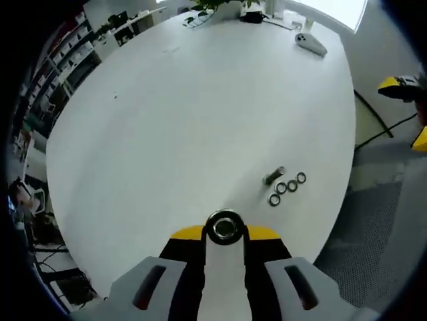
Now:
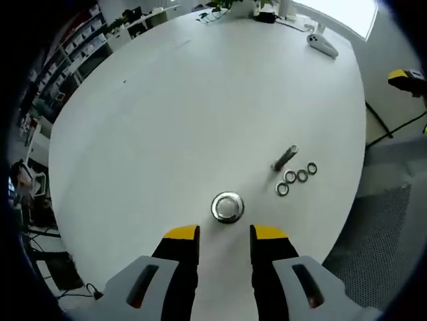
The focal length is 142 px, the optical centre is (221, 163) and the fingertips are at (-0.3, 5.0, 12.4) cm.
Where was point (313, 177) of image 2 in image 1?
[303, 186]
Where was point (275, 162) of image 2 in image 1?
[267, 177]
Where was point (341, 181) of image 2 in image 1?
[329, 187]
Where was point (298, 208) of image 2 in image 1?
[289, 214]
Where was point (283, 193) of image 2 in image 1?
[275, 203]
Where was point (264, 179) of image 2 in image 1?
[257, 190]
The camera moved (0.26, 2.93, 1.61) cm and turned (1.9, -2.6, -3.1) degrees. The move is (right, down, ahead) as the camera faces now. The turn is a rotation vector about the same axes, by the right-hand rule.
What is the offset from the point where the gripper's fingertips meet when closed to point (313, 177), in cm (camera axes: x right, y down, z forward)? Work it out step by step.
In image 1: (303, 186)
Lens distortion: too large to triangulate
Depth ≈ 17.6 cm
Right of the camera ≈ 13.5 cm
Down from the camera ≈ 2.0 cm
Offset = (right, down, depth) - fingertips = (13.5, 2.0, 17.6) - (-0.3, 5.0, 12.4) = (13.8, -3.0, 5.2) cm
Would the fingertips close on that exact spot? no
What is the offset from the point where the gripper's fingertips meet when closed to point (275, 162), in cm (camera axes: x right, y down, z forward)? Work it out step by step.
In image 1: (267, 177)
Lens distortion: small
With the camera's turn undone = (267, 177) rotated by (-1.9, 2.6, 3.1) degrees = (273, 185)
Parallax in y = 185 - 162 = 23 px
Pixels from centre = 185 - 163 = 22 px
Depth = (focal length * move down - pixels from centre * move ahead) / parallax = (142 * 2.93 - 22 * 1.61) / 23 = (416.06 - 35.42) / 23 = 380.64 / 23 = 16.5 cm
Right of the camera ≈ 6.6 cm
Down from the camera ≈ -0.1 cm
Offset = (right, down, depth) - fingertips = (6.6, -0.1, 16.5) - (-0.3, 5.0, 12.4) = (6.9, -5.1, 4.1) cm
Would the fingertips close on that exact spot? no
